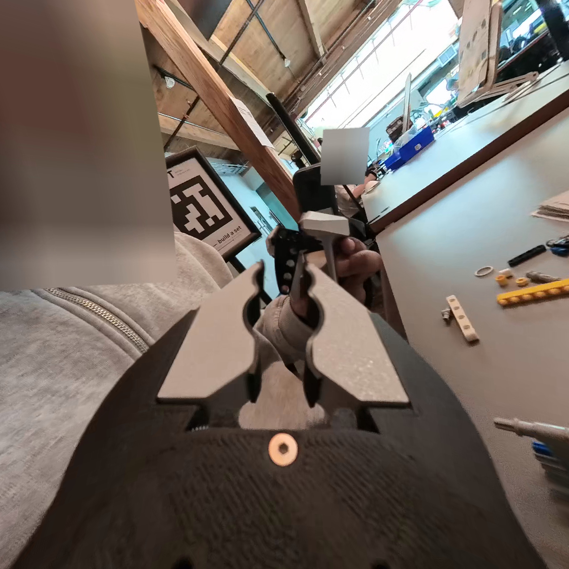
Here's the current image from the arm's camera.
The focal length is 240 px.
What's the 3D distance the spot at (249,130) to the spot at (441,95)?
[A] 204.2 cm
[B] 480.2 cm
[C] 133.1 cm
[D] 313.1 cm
B
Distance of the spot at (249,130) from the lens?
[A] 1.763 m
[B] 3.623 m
A
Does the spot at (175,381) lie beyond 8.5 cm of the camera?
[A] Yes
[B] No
B
